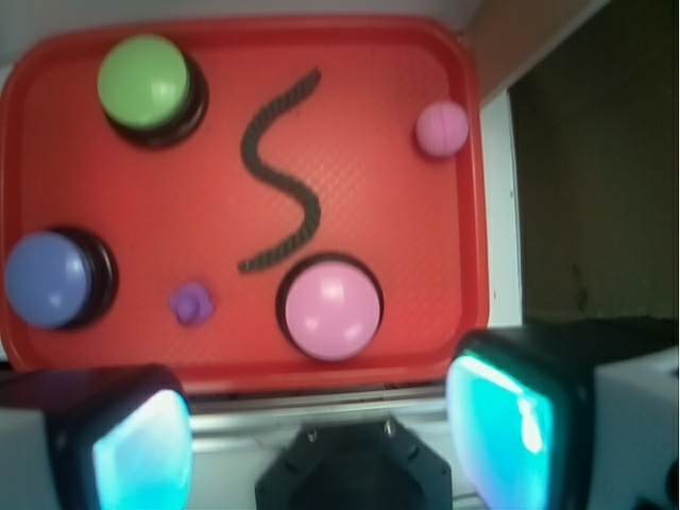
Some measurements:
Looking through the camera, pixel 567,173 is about 28.6 centimetres away.
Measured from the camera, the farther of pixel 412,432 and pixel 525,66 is pixel 412,432.
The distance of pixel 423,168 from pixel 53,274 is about 30.2 centimetres.
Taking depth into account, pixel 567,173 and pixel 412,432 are 25.1 centimetres apart.
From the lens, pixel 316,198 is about 28.2 centimetres away.
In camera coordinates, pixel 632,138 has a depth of 22.5 centimetres.
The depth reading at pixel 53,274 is 24.9 centimetres.
